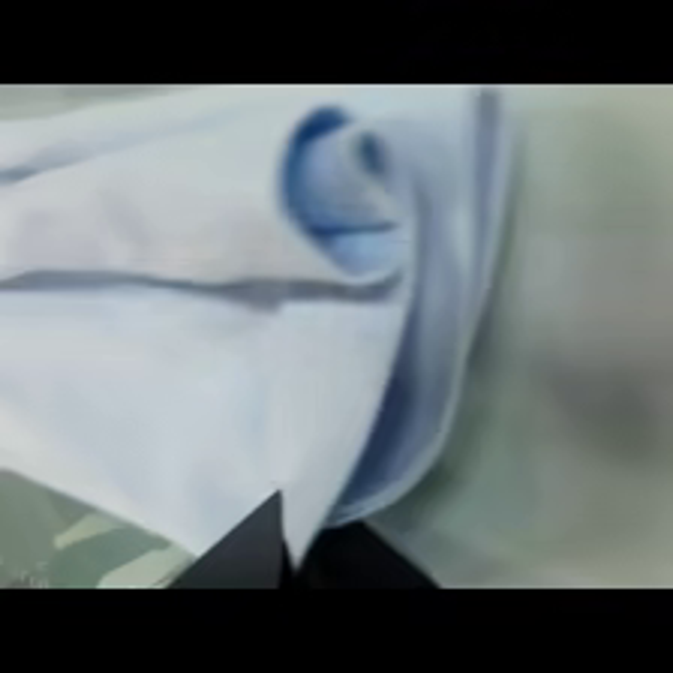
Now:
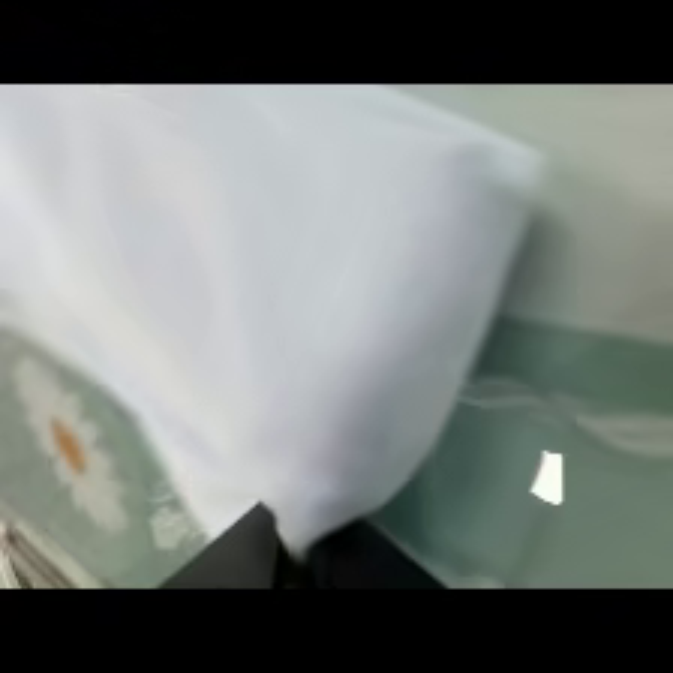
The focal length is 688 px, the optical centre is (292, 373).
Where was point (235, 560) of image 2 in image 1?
on the gripper
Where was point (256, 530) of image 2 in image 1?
on the gripper
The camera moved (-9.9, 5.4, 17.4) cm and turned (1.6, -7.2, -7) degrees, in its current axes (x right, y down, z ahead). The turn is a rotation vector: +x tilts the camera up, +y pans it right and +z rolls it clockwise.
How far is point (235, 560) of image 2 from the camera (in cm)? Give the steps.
In image 1: it moves with the camera, so can't triangulate
Estimated depth ≈ 14.2 cm
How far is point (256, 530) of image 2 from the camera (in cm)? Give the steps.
In image 1: it moves with the camera, so can't triangulate
Estimated depth ≈ 16.0 cm
